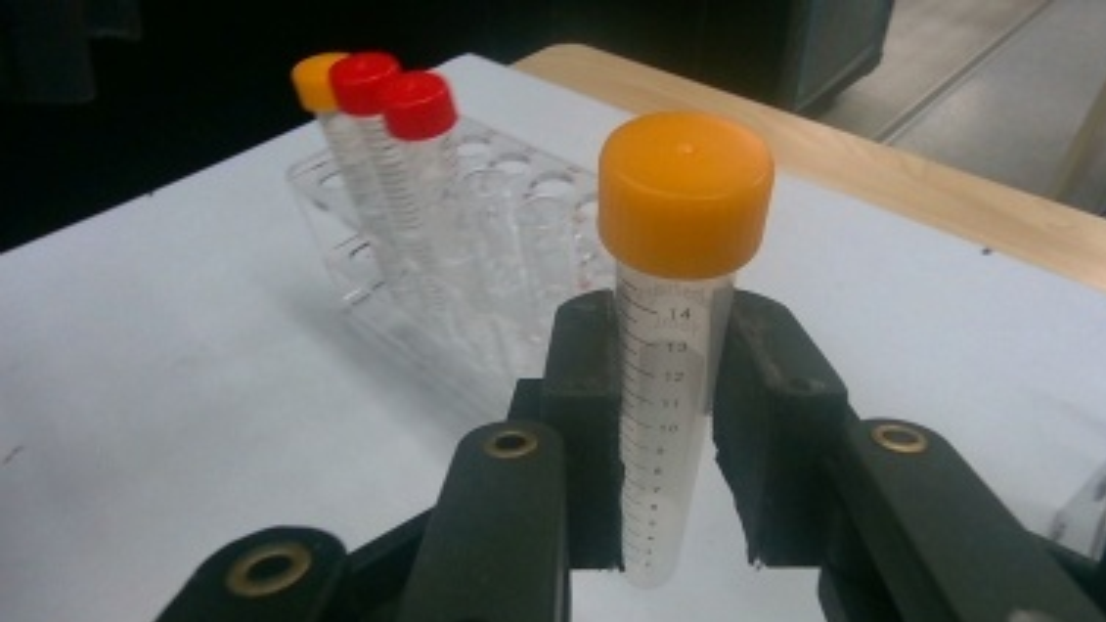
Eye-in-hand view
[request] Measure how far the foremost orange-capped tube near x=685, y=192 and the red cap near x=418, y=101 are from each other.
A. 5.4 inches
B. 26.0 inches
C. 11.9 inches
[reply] A
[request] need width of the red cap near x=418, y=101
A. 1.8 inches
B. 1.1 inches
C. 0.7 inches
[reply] C
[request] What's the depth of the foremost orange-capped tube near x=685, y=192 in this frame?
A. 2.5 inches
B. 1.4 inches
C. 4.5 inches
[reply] A
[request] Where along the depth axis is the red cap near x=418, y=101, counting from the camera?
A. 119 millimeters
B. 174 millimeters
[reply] B
